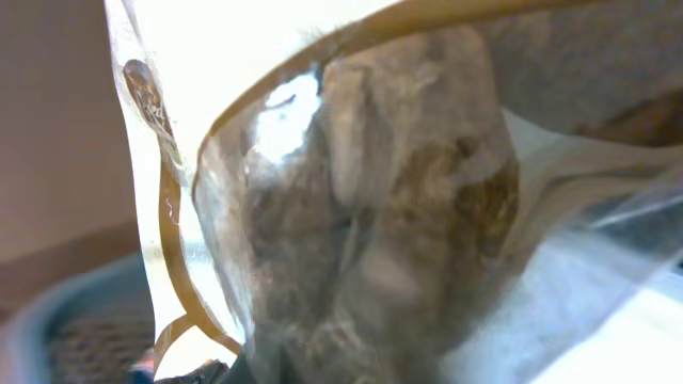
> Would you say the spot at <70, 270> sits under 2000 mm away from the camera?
Yes
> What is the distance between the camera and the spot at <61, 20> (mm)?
766 mm
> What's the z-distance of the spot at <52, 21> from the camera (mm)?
757 mm
